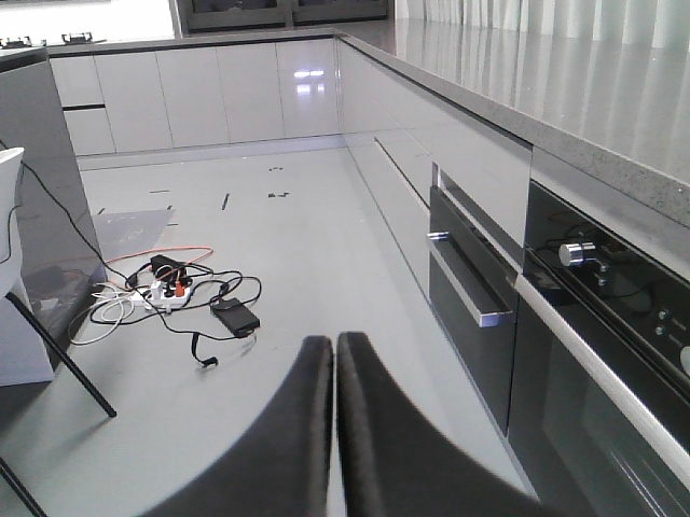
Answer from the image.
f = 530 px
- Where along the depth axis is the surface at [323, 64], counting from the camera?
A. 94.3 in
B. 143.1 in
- B
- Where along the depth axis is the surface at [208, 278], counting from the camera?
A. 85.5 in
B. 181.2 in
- A
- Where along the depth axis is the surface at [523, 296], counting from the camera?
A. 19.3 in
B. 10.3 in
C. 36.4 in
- C
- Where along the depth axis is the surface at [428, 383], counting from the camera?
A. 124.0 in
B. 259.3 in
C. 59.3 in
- C
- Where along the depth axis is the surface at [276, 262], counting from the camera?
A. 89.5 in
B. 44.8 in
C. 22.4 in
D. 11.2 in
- A
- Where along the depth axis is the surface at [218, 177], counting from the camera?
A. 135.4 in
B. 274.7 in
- A
